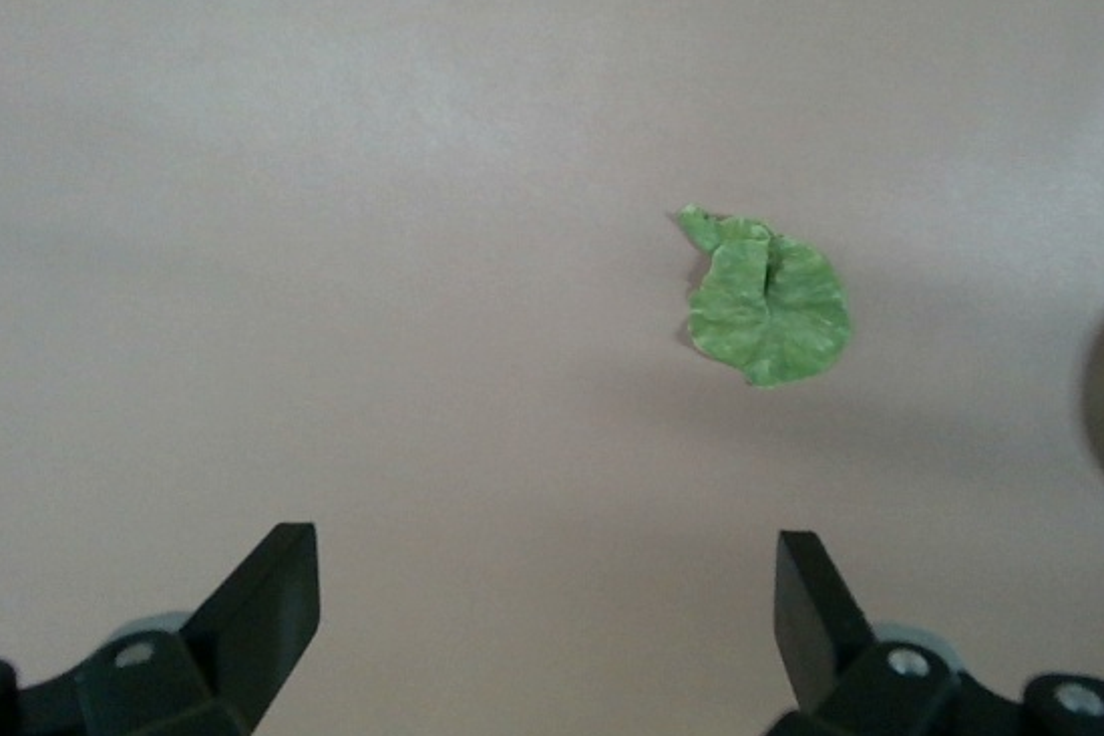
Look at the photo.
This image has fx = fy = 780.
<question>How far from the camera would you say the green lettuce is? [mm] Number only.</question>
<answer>547</answer>
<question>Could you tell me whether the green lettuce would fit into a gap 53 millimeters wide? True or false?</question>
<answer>false</answer>
